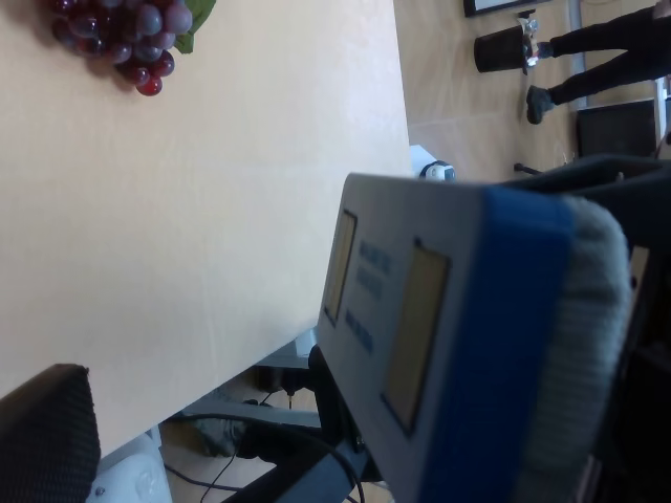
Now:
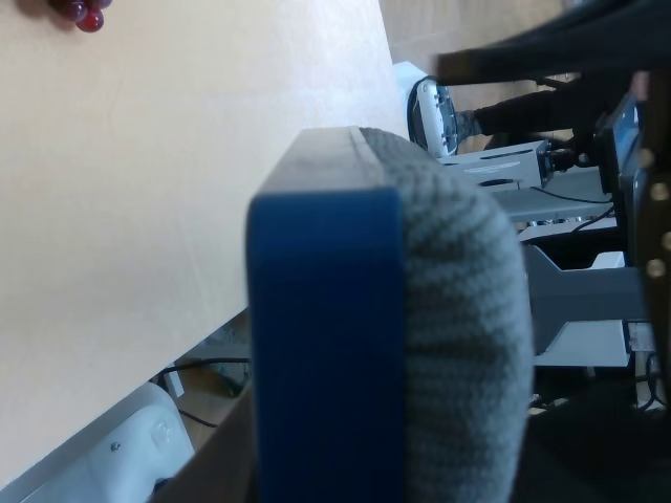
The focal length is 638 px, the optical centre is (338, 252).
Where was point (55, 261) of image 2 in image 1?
[85, 302]
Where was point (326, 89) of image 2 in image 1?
[348, 166]
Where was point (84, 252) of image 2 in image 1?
[112, 296]
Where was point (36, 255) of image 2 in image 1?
[69, 294]
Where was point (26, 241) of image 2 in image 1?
[63, 281]
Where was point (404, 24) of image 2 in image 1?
[416, 109]
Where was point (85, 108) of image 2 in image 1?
[133, 163]
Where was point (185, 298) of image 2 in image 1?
[196, 350]
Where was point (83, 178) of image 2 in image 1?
[121, 227]
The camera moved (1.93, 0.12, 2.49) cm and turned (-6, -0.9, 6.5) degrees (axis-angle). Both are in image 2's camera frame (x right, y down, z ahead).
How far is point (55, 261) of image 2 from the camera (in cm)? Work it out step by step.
In image 1: (85, 302)
Lens distortion: small
Without the rotation = (85, 302) rotated by (6, 0.9, -6.5) degrees = (101, 263)
Disparity in x = 101 - 55 = 46 px
Pixels from centre = 101 - 338 = -237 px
Depth = (focal length * move right - pixels from centre * move ahead) / disparity = (638 * 1.93 - (-237) * 2.49) / 46 = (1231.34 - (-590.13)) / 46 = 1821.47 / 46 = 39.6 cm
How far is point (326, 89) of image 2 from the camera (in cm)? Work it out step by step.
In image 1: (348, 166)
Lens distortion: small
Without the rotation = (348, 166) rotated by (6, 0.9, -6.5) degrees = (344, 96)
Disparity in x = 344 - 326 = 18 px
Pixels from centre = 344 - 338 = 6 px
Depth = (focal length * move right - pixels from centre * move ahead) / disparity = (638 * 1.93 - 6 * 2.49) / 18 = (1231.34 - 14.94) / 18 = 1216.4 / 18 = 67.6 cm
